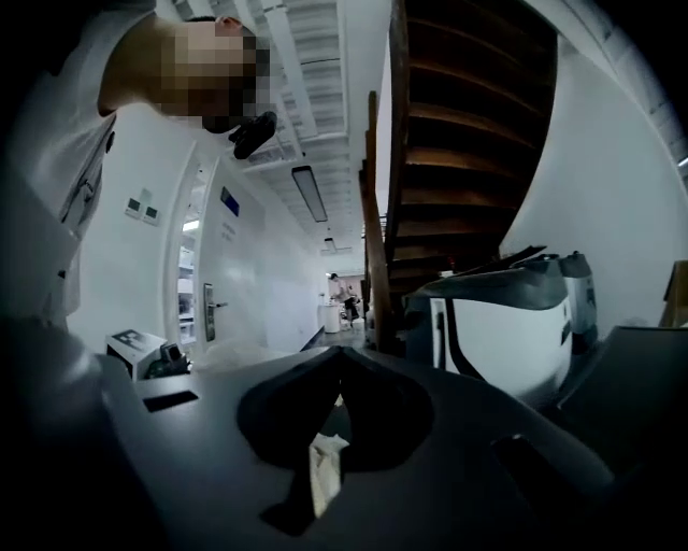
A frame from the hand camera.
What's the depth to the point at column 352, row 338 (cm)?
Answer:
347.5 cm
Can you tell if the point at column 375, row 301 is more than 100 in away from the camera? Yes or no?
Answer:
no
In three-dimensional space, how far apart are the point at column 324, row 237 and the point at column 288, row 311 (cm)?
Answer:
241.8 cm
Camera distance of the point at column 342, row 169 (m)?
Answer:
1.863 m
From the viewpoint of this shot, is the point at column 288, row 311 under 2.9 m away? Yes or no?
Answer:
yes
